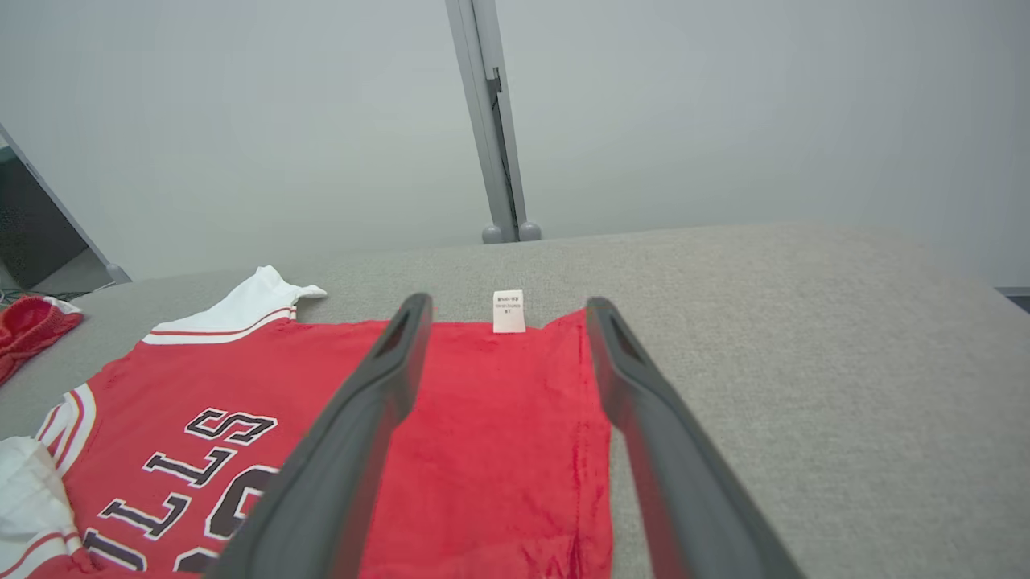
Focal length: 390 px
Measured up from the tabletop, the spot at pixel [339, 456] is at 14.4 centimeters.
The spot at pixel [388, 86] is 13.7 centimeters above the tabletop.
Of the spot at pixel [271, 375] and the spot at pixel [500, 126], the spot at pixel [271, 375] is lower.
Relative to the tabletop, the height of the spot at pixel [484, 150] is 2.2 centimeters.
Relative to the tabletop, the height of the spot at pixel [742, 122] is 2.9 centimeters.
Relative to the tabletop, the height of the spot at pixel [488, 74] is 13.3 centimeters.
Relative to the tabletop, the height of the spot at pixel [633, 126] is 3.7 centimeters.
